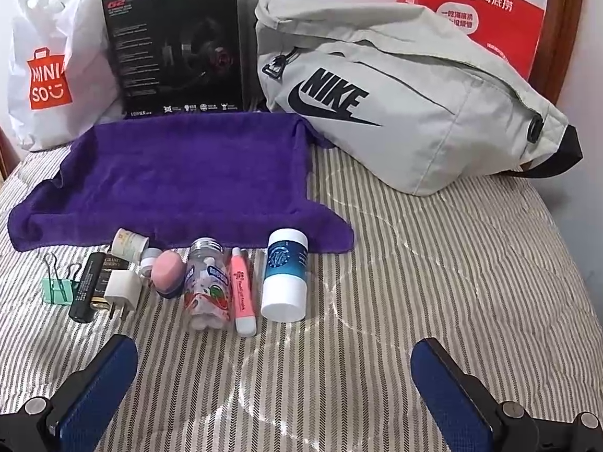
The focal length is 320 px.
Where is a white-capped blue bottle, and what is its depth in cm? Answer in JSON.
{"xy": [284, 285], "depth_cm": 24.8}
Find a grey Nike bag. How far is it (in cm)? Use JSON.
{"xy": [388, 80], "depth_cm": 30.0}
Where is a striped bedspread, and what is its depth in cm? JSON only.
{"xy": [293, 445], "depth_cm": 19.5}
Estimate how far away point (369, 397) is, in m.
0.216
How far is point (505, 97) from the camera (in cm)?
23.3
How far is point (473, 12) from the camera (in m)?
0.301
